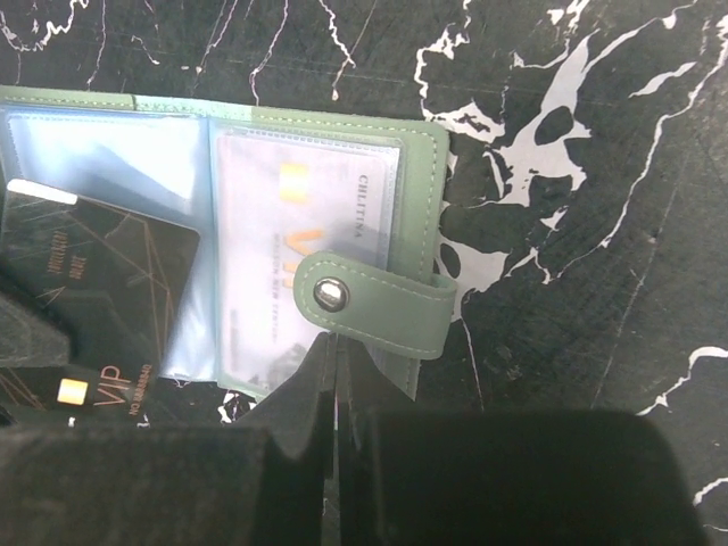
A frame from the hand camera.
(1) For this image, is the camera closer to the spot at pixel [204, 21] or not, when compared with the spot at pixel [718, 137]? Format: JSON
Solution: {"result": false}
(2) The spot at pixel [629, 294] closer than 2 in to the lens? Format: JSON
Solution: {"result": false}
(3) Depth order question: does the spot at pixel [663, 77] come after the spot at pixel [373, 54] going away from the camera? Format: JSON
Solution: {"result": false}
